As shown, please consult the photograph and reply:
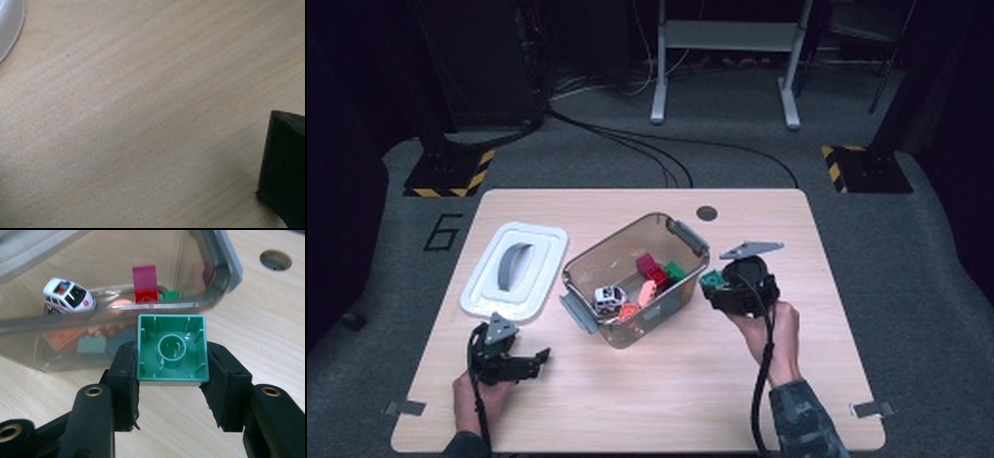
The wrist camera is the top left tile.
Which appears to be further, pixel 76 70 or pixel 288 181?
pixel 76 70

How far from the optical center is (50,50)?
0.122 meters

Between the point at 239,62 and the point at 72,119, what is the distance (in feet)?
0.196

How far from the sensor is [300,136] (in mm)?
85

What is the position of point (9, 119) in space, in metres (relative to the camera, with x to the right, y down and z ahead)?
(-0.043, 0.002, 0.107)

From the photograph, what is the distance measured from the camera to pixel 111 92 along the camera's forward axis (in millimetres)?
118

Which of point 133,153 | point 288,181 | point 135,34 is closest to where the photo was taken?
point 288,181

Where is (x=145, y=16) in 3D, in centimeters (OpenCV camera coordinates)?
(-0.3, -3.5, 13.5)

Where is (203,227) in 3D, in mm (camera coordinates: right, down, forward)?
(13, 30, 103)

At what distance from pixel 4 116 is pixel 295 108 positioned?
3.58 inches

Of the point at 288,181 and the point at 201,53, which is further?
the point at 201,53

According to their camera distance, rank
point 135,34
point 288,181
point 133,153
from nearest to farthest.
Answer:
point 288,181, point 133,153, point 135,34

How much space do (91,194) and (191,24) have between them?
0.233 feet

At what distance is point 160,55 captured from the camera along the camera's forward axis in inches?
5.02

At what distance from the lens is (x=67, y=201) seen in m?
0.099

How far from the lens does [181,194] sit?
4.17 inches

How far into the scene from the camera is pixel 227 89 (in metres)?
0.125

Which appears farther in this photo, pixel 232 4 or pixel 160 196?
pixel 232 4

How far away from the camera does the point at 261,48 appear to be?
13.5cm

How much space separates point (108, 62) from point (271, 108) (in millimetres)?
54

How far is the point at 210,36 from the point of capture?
13.5 cm

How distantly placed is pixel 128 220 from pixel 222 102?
0.048m

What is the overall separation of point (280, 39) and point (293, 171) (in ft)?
0.213
